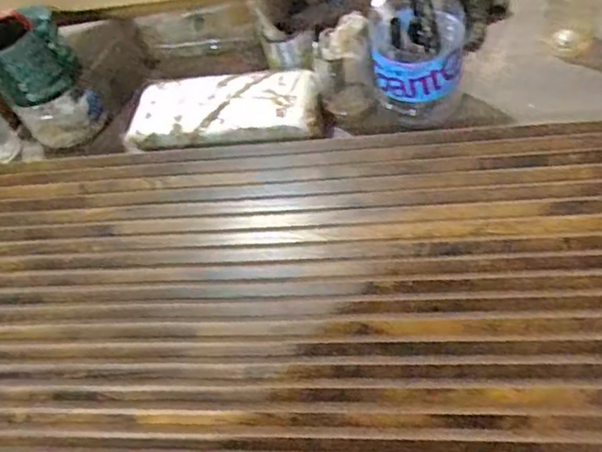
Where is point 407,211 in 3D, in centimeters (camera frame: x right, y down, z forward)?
(10.7, -1.5, 59.2)

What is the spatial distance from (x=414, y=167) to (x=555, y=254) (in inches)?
6.84

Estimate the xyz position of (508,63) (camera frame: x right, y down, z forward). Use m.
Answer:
(0.274, -0.213, 0.775)

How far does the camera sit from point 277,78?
77.2cm

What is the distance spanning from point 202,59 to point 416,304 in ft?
2.022

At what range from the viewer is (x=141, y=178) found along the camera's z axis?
70.5 cm

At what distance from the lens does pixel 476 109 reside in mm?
732

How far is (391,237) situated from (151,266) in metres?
0.230

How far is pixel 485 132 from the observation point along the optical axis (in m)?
0.629

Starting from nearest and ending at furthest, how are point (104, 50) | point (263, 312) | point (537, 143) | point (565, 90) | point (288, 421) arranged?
point (288, 421)
point (263, 312)
point (537, 143)
point (565, 90)
point (104, 50)

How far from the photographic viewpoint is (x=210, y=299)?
0.542 metres

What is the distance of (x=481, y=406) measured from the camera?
43.8 cm

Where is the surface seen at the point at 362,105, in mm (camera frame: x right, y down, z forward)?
(78, -151, 748)

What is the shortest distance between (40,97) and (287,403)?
22.97 inches

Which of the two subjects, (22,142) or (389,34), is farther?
(22,142)

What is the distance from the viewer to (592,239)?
1.681 ft

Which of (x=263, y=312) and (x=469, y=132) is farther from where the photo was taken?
(x=469, y=132)

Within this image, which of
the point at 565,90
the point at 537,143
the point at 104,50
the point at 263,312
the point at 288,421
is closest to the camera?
the point at 288,421

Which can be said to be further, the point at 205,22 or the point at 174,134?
the point at 205,22

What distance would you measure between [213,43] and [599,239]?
661mm

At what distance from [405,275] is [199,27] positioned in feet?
1.910

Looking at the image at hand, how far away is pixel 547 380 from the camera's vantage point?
439mm

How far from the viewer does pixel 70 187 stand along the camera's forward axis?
0.708m
